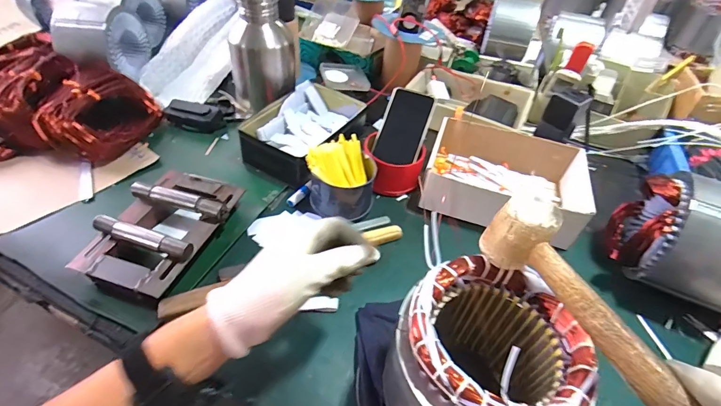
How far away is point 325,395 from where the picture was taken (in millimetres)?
401

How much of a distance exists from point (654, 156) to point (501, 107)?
0.30m

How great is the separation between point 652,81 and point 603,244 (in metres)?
0.42

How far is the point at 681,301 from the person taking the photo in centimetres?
52.9

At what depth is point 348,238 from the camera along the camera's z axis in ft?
1.17

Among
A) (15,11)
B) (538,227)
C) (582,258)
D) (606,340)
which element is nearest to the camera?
(606,340)

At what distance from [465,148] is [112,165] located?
24.86 inches

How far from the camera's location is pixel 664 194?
0.47m

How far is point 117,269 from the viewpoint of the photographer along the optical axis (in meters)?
0.46

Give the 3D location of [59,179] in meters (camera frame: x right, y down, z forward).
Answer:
(-0.513, -0.041, 0.632)

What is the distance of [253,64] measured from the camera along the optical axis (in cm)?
71.7

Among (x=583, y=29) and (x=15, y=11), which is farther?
(x=15, y=11)

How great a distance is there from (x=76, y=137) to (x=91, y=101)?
66 millimetres

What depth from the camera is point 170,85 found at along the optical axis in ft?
2.66

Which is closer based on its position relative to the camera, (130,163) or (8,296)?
(130,163)

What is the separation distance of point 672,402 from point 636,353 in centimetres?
2.8

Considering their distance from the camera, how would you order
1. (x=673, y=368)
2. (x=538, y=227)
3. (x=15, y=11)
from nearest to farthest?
(x=673, y=368) < (x=538, y=227) < (x=15, y=11)

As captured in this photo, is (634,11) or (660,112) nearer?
(660,112)

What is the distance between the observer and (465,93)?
33.39 inches

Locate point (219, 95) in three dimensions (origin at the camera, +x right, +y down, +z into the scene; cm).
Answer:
(-30.5, -23.3, 80.3)

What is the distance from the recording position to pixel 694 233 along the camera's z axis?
17.38 inches

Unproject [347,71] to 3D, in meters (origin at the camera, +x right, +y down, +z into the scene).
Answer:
(-0.031, -0.299, 0.846)

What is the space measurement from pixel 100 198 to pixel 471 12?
1121mm
